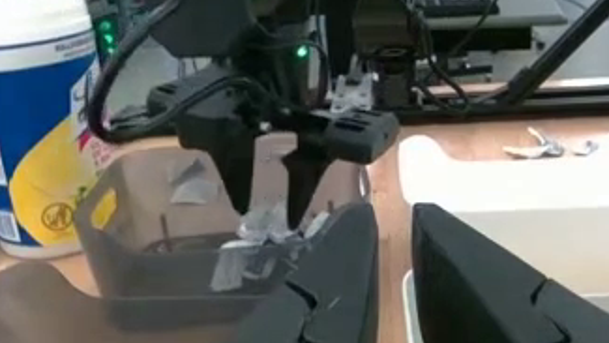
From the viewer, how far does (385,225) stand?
518 mm

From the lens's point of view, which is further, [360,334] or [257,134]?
[257,134]

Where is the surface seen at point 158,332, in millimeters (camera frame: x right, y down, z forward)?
(-94, 103, 407)

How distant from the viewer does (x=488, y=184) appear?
468 mm

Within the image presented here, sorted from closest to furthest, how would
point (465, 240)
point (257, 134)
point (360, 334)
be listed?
point (360, 334) < point (465, 240) < point (257, 134)

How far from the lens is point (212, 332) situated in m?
0.401

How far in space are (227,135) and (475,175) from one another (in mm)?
215

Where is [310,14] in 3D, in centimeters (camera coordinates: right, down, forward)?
(0.4, -10.5, 39.6)

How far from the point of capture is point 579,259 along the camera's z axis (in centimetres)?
36.7

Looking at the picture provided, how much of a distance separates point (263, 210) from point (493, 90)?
0.419 meters

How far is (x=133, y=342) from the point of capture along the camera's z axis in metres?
0.402

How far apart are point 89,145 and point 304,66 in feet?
0.678

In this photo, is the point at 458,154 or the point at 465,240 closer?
the point at 465,240

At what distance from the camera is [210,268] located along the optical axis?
0.407m

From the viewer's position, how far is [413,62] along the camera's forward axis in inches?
28.57

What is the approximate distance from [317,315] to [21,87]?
447mm

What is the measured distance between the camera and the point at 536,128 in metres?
0.704

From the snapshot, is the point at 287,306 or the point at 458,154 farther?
the point at 458,154

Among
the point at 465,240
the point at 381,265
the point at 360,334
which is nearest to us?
the point at 360,334

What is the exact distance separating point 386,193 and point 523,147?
189mm

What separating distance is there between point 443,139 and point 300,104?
339mm

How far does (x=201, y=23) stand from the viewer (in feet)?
1.017

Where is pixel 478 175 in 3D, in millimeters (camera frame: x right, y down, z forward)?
(138, 3, 474)
